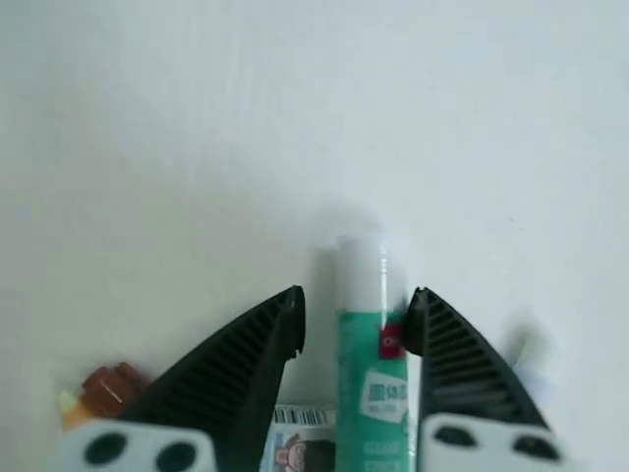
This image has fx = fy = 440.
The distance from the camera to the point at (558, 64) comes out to 0.16 m.
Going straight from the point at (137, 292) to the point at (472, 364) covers 0.10 m.
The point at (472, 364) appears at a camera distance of 0.10 m.
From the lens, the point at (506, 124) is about 0.16 m away.
